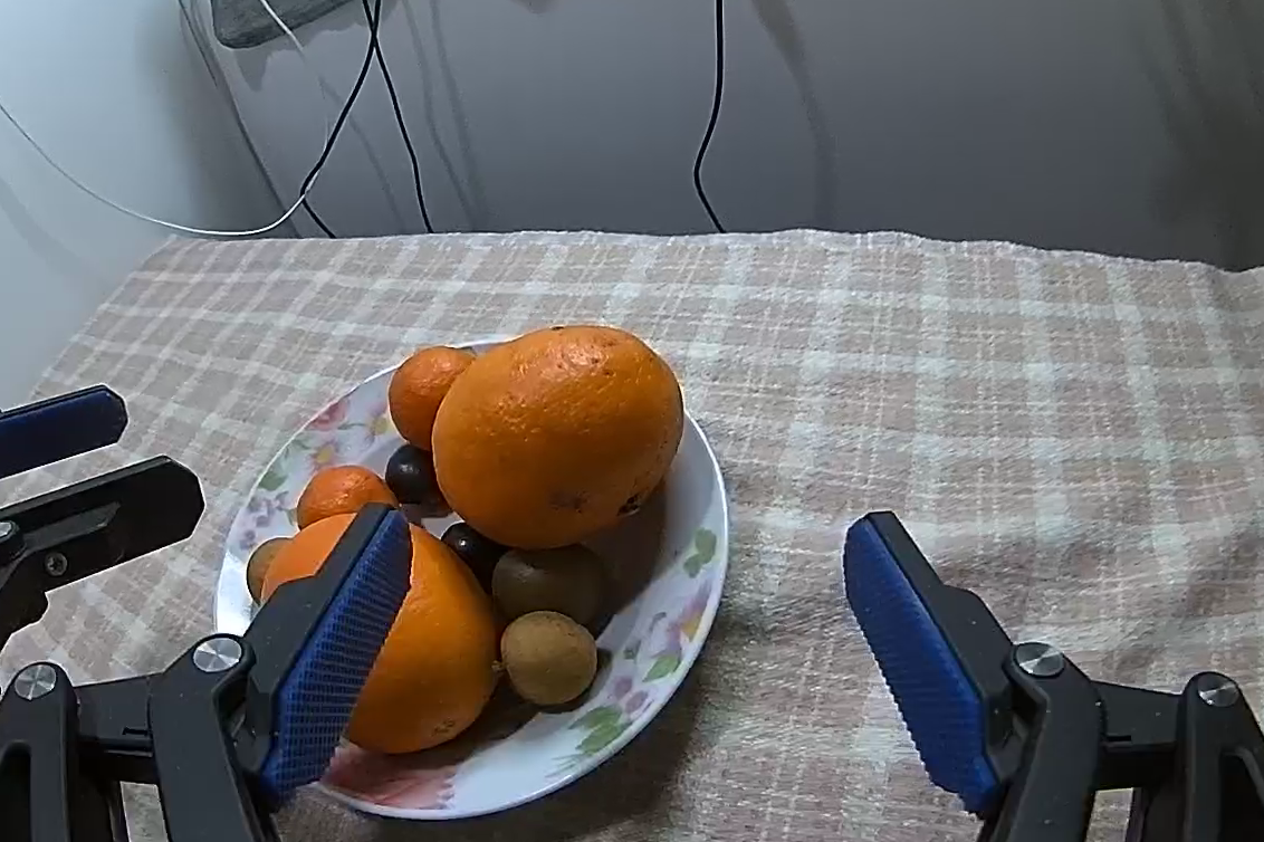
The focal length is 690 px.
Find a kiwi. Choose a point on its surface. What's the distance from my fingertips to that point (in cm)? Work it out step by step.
Where the fingertips would meet: pixel (628, 527), depth ≈ 12.9 cm
Kiwi: pixel (549, 581), depth ≈ 19.0 cm
Ahead = object depth - fingertip depth = 19.0 - 12.9 = 6.1 cm
Right of the fingertips ≈ -2.2 cm
Down from the fingertips ≈ 3.4 cm
Distance = √(ahead² + right² + down²) = √(6.1² + (-2.2)² + 3.4²) = 7.3 cm
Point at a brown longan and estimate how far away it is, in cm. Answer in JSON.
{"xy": [549, 656], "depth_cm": 16.4}
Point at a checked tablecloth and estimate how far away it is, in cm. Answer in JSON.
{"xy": [1008, 413], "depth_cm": 23.1}
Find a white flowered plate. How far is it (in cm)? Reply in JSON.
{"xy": [685, 593], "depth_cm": 18.2}
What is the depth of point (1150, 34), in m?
0.308
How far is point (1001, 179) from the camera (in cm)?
42.2
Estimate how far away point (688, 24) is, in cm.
42.0
